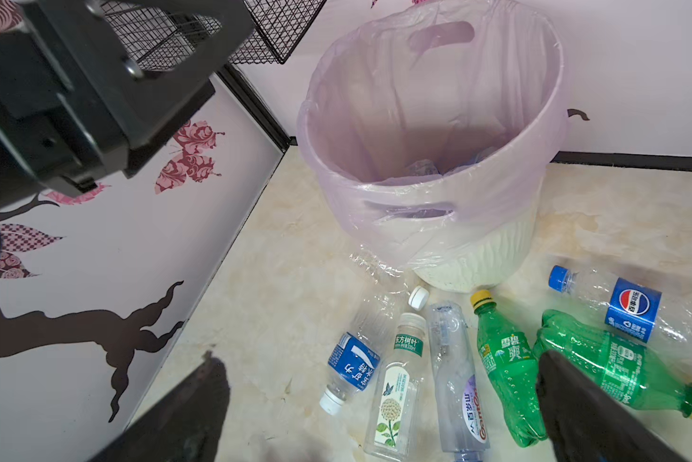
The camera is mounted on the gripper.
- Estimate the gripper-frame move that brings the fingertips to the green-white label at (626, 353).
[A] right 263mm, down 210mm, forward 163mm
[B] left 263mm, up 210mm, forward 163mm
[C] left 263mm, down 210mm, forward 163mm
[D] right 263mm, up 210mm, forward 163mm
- A
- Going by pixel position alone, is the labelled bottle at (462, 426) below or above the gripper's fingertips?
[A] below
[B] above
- A
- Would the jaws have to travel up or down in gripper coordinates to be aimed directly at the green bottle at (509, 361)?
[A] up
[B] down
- B
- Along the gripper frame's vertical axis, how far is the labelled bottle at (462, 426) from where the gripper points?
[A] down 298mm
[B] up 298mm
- A
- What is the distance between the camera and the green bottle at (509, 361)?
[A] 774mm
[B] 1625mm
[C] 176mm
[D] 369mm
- D
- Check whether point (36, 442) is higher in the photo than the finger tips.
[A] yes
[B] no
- B
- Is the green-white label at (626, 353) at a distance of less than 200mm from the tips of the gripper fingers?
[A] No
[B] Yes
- A
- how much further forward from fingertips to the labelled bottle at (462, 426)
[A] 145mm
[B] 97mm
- A
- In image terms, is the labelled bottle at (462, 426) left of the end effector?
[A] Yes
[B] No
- B
